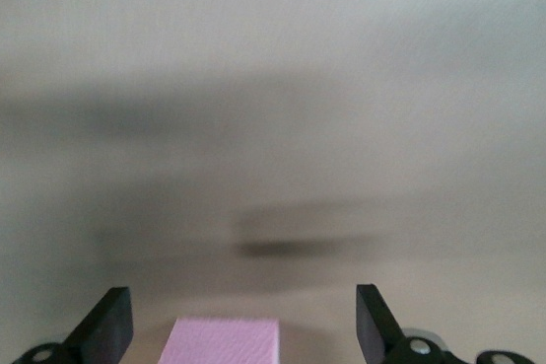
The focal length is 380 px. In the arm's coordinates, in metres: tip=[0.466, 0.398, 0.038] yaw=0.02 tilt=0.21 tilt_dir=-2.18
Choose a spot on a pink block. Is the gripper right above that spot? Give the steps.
Pink block: pixel (210, 352)
Spot straight below the gripper: (258, 242)
Gap right in the image ≈ -0.023 m
Gap up in the image ≈ -0.050 m
Image right, in the arm's axes = (cos(yaw), sin(yaw)) = (cos(0.02), sin(0.02)) = (1.000, 0.020)
Image up, in the arm's axes = (-sin(yaw), cos(yaw)) = (-0.020, 1.000)
Move = gap right × image right + gap up × image up = -0.023 × (1.000, 0.020) + (-0.050) × (-0.020, 1.000) = (-0.022, -0.050) m
Goal = tip + move = (0.466, 0.398) + (-0.022, -0.050) = (0.444, 0.348) m
Distance to move = √((-0.022)² + (-0.050)²) = 0.055 m
Lined up (within 0.02 m)? 0.055 ≥ 0.02, so no
